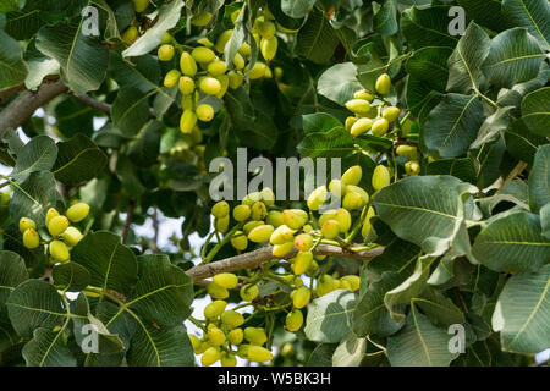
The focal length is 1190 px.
The distance between the lens and the tree branch near (x=265, y=257) is 1.066 m.
The distance between the lens and the bunch of unripe nut near (x=287, y=252) is 1.031 m.
The distance between the lens and the green leaf near (x=427, y=211) is 0.964 m.
The distance between the lens and pixel (x=303, y=231) is 1.044 m.
The distance between the lens and pixel (x=413, y=197) is 0.968 m.
The distance between the lens and pixel (x=18, y=203) is 1.080 m.
